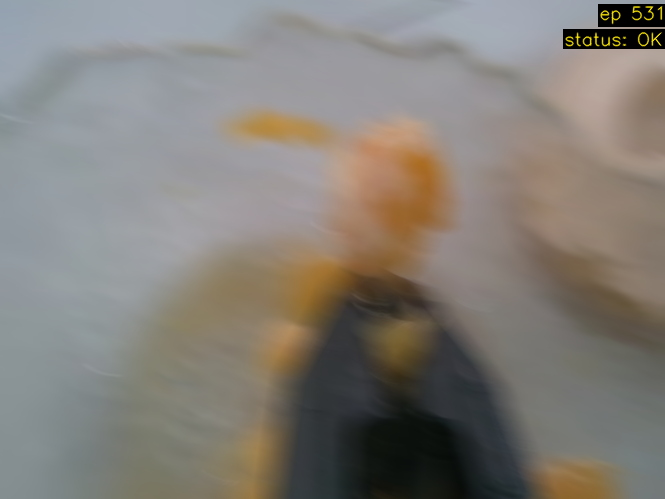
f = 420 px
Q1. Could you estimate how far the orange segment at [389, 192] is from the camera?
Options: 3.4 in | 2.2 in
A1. 3.4 in

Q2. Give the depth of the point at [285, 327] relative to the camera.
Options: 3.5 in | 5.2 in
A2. 5.2 in

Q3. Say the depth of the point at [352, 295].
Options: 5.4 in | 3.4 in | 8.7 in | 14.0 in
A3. 3.4 in

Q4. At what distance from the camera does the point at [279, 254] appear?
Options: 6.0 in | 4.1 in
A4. 6.0 in

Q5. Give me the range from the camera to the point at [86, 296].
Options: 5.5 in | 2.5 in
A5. 5.5 in

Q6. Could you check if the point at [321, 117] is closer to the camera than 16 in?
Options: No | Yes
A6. Yes

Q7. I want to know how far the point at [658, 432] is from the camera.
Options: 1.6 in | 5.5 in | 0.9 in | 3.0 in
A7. 5.5 in

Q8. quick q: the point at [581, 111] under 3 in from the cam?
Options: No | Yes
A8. No

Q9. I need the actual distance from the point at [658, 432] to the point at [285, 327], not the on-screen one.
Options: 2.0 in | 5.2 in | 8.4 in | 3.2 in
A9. 5.2 in

